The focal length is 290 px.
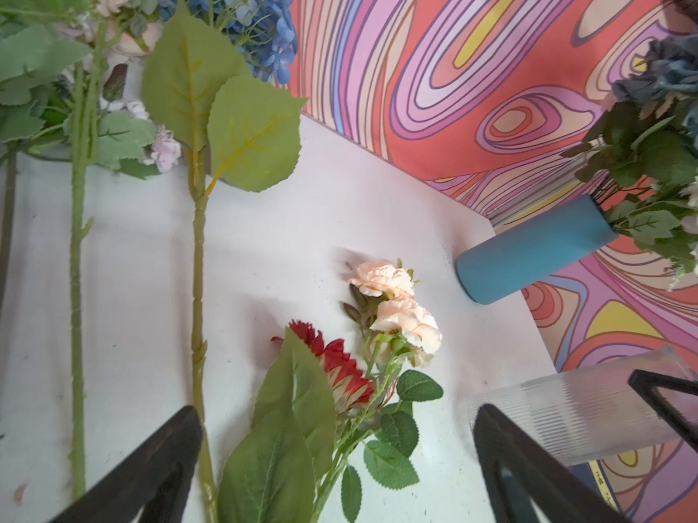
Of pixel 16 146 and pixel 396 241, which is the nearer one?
pixel 16 146

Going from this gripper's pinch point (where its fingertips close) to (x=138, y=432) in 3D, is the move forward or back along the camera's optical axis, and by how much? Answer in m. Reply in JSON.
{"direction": "forward", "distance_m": 0.081}

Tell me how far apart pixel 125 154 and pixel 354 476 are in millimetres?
283

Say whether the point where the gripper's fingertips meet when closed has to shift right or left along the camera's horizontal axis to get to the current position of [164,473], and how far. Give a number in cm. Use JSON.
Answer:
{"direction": "left", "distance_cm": 4.5}

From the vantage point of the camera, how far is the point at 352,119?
522mm

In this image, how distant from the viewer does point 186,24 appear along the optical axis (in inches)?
10.23

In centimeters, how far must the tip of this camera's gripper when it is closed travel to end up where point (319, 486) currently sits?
12.1

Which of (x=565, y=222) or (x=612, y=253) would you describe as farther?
(x=612, y=253)

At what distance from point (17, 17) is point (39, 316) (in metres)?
0.159

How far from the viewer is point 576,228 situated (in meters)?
0.421

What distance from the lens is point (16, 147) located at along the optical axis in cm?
17.8

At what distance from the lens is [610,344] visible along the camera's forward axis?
0.635 metres

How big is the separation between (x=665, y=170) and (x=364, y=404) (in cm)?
39.0

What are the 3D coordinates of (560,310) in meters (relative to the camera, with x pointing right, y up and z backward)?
(0.499, -0.109, -0.714)

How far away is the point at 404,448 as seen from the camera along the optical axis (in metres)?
0.216

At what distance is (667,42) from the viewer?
33.7cm

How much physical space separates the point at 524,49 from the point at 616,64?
19.8cm

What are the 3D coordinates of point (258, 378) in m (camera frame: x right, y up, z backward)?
(-0.074, -0.089, -0.237)

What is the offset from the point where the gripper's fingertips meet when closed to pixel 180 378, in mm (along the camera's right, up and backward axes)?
(-114, -28, -107)

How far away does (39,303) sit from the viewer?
0.559ft

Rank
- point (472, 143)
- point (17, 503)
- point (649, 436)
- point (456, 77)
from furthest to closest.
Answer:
point (472, 143) > point (456, 77) > point (649, 436) > point (17, 503)

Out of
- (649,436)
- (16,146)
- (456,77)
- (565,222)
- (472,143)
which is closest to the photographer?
(16,146)

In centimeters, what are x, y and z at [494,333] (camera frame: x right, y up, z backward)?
(25.8, -12.0, -53.6)

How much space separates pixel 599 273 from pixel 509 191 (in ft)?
0.861

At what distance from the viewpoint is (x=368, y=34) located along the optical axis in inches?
16.34

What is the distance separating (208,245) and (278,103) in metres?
0.151

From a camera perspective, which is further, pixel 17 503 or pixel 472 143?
pixel 472 143
